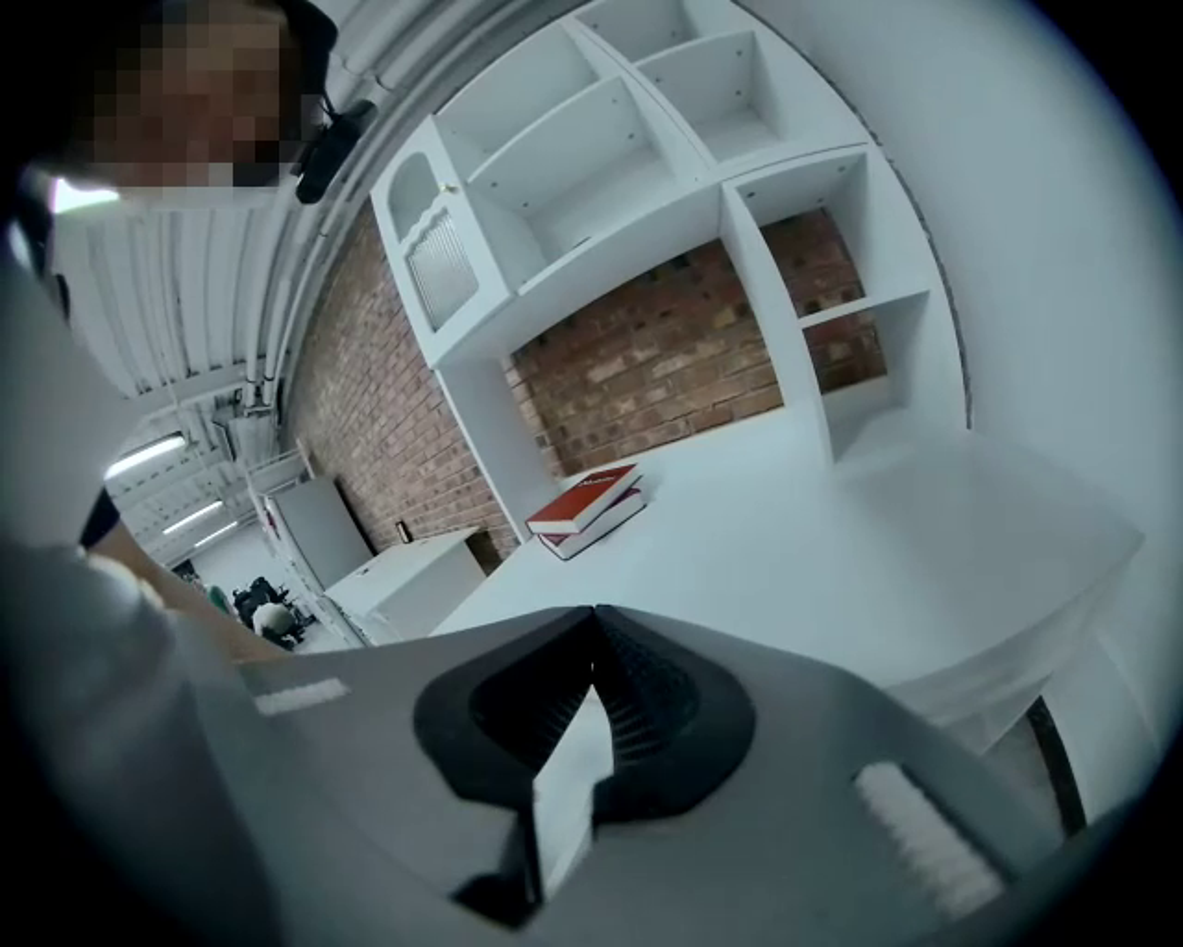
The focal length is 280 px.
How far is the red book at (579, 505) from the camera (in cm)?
62.3
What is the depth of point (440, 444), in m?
1.122
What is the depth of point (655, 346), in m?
0.685
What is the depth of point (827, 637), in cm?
18.5
